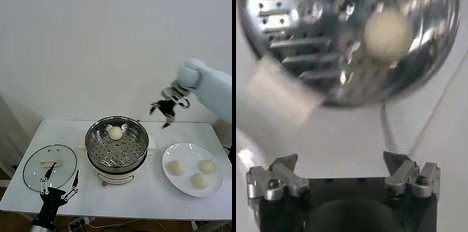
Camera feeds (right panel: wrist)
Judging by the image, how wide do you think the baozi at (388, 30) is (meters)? 0.068m.
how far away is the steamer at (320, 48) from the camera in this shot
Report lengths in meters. 0.324m.
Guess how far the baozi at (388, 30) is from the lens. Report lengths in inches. 12.4in.
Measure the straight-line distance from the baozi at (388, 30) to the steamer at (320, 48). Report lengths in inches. 3.8in.
